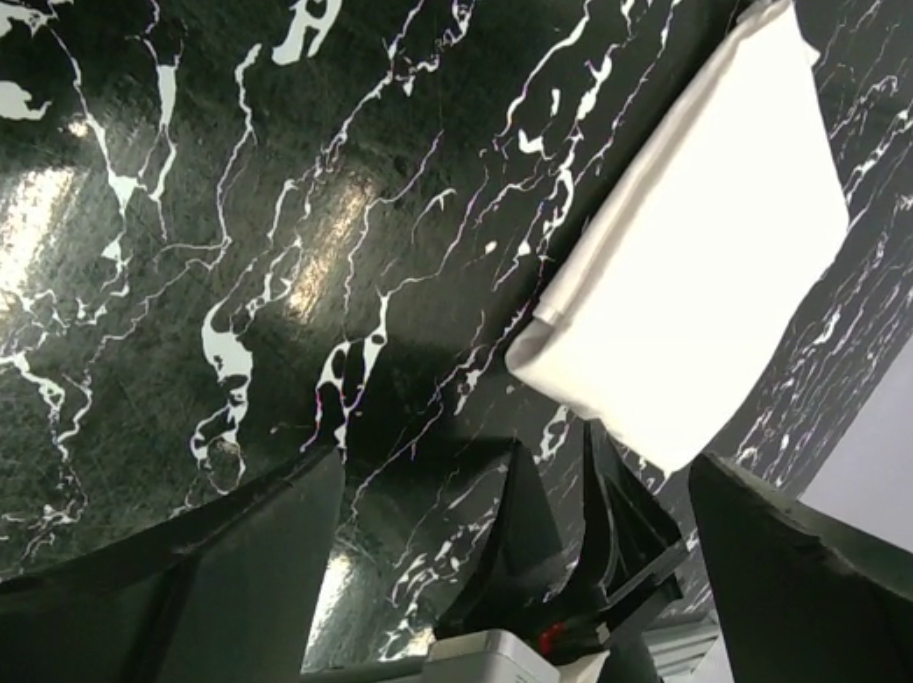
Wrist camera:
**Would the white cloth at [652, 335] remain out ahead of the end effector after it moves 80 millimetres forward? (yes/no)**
Yes

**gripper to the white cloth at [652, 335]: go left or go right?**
Right

